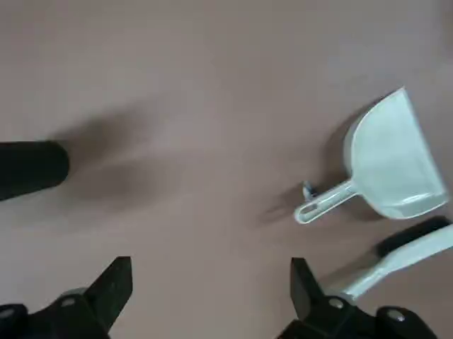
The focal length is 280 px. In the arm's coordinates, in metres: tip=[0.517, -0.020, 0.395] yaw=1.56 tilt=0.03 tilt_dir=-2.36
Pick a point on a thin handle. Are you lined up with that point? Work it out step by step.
Thin handle: pixel (328, 200)
Spot straight below the gripper: (231, 178)
Offset right in the picture: about 0.172 m
Offset up in the picture: about -0.033 m
Picture right, in the arm's axes = (cos(yaw), sin(yaw)) = (cos(1.56), sin(1.56)) = (0.011, 1.000)
Picture up, in the arm's axes = (-sin(yaw), cos(yaw)) = (-1.000, 0.011)
Move = offset right * picture right + offset up * picture up = 0.172 * (0.011, 1.000) + (-0.033) * (-1.000, 0.011) = (0.035, 0.172) m
New position = tip + move = (0.517, -0.020) + (0.035, 0.172) = (0.552, 0.152) m
Length of the move = sqrt(0.035^2 + 0.172^2) = 0.176 m
Lined up (within 0.02 m)? 0.176 >= 0.02, so no
